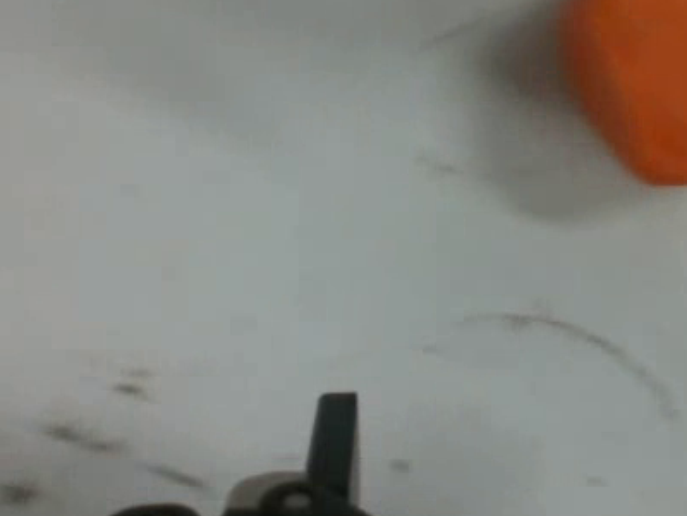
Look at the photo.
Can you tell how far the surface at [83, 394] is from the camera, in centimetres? Roughly 30.9 centimetres from the viewpoint.
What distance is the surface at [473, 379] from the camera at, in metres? 0.304 metres.
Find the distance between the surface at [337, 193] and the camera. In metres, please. It's roughly 0.295 metres from the lens.
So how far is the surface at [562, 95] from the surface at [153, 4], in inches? It comes to 4.5 inches.
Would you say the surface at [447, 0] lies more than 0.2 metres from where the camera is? yes
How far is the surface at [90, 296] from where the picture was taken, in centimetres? Its depth is about 30.3 centimetres.
